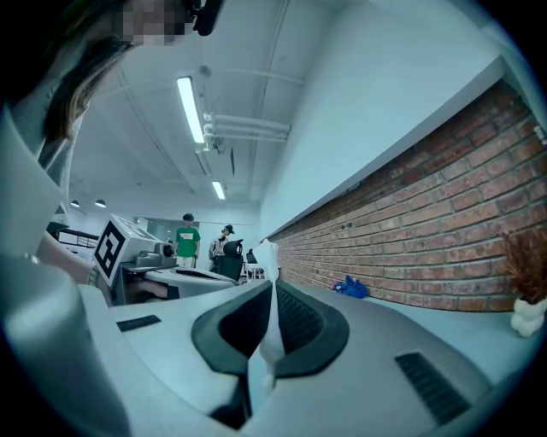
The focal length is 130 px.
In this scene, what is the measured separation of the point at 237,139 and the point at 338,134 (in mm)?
2271

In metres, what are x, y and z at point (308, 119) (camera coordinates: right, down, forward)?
(0.342, -1.011, 1.133)

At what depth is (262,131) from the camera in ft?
5.791

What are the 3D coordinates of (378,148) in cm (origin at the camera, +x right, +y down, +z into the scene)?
(45.7, -30.9, 44.7)

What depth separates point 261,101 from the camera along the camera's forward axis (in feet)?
4.946

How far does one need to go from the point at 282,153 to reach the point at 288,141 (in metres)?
0.325

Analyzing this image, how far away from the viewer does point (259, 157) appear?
9.070 feet

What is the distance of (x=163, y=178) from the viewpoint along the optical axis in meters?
3.593

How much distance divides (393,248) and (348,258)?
33.3 cm

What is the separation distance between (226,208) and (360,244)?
484.8 centimetres

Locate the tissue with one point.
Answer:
(271, 257)

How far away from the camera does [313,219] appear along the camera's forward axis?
1299mm

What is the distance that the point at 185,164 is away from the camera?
3050mm

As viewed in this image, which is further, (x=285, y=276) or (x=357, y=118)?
(x=285, y=276)

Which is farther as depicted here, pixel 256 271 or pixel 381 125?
pixel 256 271

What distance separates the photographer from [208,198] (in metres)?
4.749

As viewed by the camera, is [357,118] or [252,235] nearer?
[357,118]

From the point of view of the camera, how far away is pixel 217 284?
121mm
